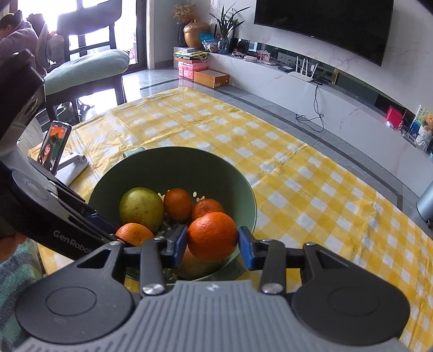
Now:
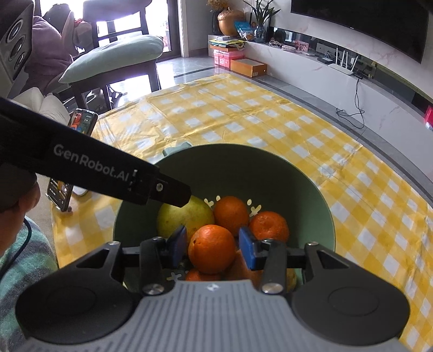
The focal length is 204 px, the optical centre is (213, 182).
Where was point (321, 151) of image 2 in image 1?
[264, 151]
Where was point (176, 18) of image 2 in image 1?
[143, 32]
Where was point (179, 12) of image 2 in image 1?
[147, 25]
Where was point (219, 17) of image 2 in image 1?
[185, 29]
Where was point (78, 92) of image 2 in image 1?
[50, 105]
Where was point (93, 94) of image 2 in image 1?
[63, 107]
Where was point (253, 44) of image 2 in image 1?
[216, 55]
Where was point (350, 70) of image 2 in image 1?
[310, 77]
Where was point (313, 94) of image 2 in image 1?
[273, 101]
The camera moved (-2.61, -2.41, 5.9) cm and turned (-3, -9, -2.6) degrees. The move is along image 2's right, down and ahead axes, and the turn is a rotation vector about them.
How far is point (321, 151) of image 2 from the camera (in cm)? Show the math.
Match in image 1: (264, 151)
Lens distortion: too large to triangulate
Estimated depth ≈ 34.6 cm
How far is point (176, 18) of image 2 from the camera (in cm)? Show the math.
Match in image 1: (143, 32)
Lens distortion: too large to triangulate
Estimated depth ≈ 190.7 cm
